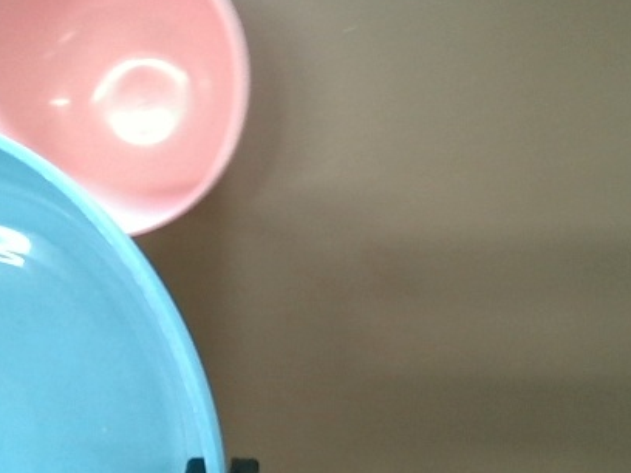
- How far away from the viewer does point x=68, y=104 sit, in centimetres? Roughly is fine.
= 31
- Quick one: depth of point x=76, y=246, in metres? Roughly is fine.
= 0.16
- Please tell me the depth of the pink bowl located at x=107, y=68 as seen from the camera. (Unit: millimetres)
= 307
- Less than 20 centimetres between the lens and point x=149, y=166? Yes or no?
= no
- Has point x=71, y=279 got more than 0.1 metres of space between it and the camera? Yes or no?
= yes
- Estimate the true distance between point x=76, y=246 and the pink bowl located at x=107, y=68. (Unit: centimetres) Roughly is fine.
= 18
